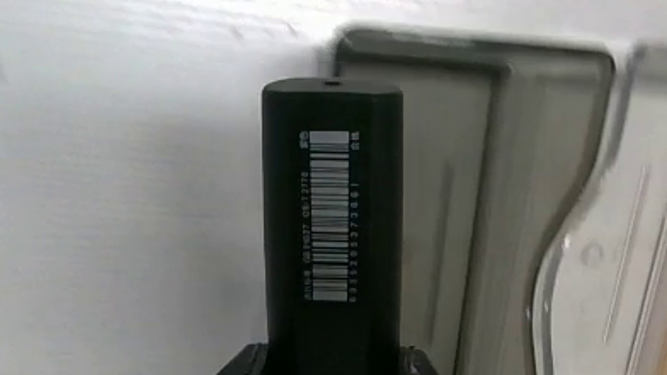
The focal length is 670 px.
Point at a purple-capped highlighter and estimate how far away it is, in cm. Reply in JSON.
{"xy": [332, 132], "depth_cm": 11.3}
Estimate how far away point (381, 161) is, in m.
0.116
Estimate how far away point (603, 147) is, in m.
0.264
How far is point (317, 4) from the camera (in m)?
0.228
